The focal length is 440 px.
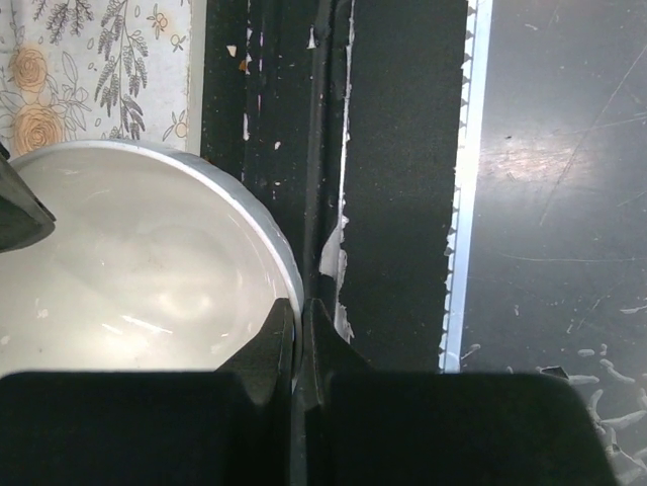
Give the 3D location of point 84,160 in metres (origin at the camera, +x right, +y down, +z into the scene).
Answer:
(-0.077, -0.027, 0.137)

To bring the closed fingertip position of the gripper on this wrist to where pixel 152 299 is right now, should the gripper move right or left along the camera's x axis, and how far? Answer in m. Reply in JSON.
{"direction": "left", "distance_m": 0.068}

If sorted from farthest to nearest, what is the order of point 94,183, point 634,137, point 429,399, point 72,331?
point 634,137, point 72,331, point 94,183, point 429,399

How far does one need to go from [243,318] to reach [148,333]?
0.044 m

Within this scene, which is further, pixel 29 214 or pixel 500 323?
pixel 500 323

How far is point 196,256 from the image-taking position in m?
0.181

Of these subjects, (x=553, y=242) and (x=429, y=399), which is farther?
(x=553, y=242)

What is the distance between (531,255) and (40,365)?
228 millimetres

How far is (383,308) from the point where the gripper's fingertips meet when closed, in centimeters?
10.0

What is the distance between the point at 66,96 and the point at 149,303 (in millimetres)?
169

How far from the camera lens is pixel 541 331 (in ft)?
0.743

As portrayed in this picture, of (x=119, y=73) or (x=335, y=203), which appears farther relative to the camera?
(x=119, y=73)

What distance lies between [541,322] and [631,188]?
77mm

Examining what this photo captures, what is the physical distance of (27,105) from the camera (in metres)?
0.275

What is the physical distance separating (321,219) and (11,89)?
8.82 inches

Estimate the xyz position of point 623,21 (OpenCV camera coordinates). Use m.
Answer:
(0.141, -0.104, 0.208)

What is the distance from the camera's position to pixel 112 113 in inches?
10.40

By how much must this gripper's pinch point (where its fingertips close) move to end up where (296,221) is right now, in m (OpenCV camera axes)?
(-0.008, -0.033, 0.099)

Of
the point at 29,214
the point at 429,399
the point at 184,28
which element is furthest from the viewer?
the point at 184,28

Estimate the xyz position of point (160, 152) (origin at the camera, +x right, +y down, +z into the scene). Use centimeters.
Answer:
(-4.9, -2.7, 12.9)

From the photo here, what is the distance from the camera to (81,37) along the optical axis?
10.38 inches

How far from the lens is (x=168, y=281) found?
7.35 inches

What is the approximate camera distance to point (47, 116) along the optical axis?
0.897ft

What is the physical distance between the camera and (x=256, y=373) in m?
0.081

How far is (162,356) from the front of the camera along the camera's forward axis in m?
0.185

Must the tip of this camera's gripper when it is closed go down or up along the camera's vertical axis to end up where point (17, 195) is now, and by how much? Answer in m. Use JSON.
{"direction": "up", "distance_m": 0.034}

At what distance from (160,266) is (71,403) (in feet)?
0.530
